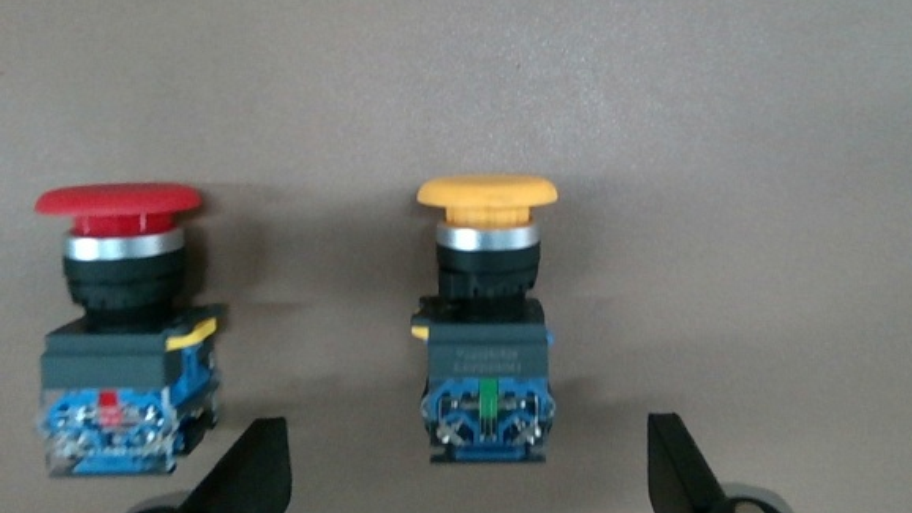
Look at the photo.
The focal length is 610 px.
> If the gripper moved sideways into the red button at (123, 327), which side of the gripper, right or left, would lead into the contact, as the camera sees it? Return JSON.
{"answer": "left"}
> In a left-right flipped copy of this picture, which side would the yellow button at (486, 327) be on relative to the red button at (123, 327), right or left? Return JSON.
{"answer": "left"}
